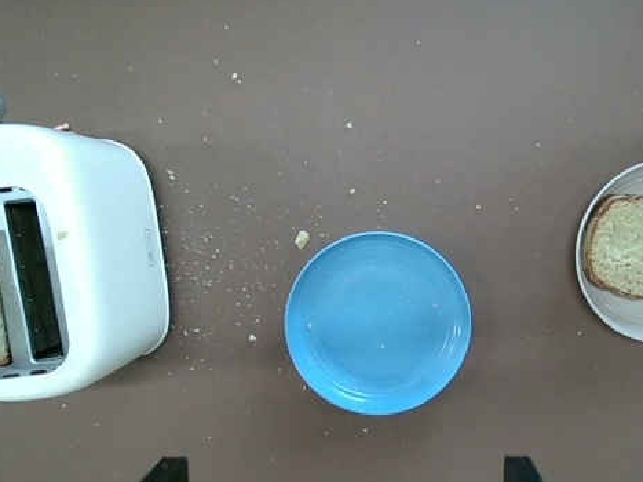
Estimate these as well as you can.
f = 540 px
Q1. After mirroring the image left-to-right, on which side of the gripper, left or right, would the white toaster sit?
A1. Right.

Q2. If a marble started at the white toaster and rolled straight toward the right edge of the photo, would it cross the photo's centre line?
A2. Yes.

